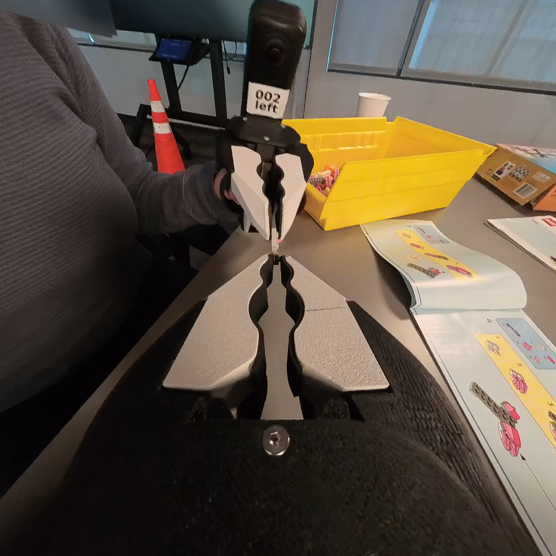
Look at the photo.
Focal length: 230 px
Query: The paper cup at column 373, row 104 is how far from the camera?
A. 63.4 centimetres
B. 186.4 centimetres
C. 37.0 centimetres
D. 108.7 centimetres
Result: A. 63.4 centimetres
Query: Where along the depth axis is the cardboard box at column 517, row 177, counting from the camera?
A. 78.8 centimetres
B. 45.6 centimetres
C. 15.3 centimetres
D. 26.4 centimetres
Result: B. 45.6 centimetres
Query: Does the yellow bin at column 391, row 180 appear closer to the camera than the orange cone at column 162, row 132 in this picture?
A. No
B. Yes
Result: B. Yes
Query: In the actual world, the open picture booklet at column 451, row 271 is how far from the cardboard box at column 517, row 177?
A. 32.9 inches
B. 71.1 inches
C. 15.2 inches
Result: C. 15.2 inches
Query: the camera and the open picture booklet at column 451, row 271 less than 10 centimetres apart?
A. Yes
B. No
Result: B. No
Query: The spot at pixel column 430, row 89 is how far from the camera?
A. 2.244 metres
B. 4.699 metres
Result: A. 2.244 metres
